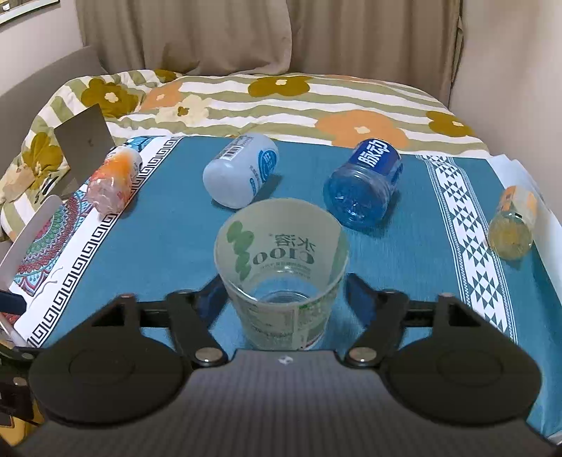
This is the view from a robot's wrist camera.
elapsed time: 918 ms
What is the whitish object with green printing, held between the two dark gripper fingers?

A cup

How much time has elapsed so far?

The elapsed time is 918 ms.

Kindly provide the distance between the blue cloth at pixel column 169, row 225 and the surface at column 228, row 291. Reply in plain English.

approx 19.6 cm

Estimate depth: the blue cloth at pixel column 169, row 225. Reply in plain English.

Estimated at 27.0 cm.

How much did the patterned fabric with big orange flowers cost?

Can't tell from the photo

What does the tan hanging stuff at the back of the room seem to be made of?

It seems to be made of fabric, like a curtain.

